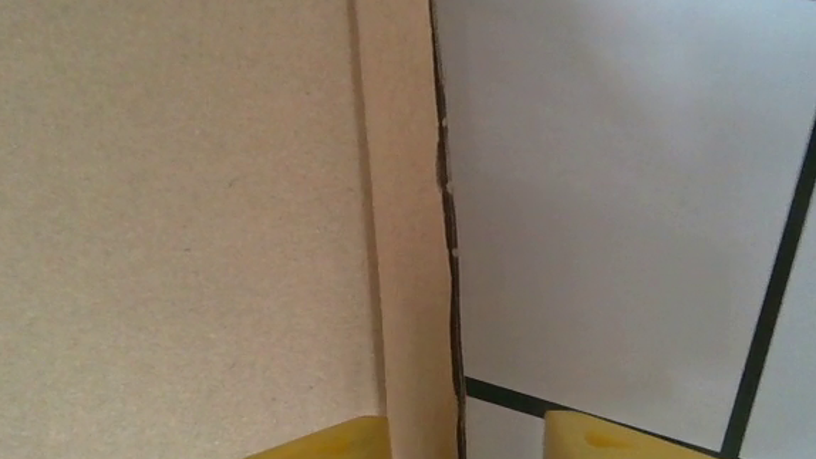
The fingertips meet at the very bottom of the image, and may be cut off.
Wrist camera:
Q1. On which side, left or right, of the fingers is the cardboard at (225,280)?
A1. For the cardboard at (225,280), it's left.

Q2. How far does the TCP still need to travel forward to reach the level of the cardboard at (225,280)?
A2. The cardboard at (225,280): 4.0 centimeters.

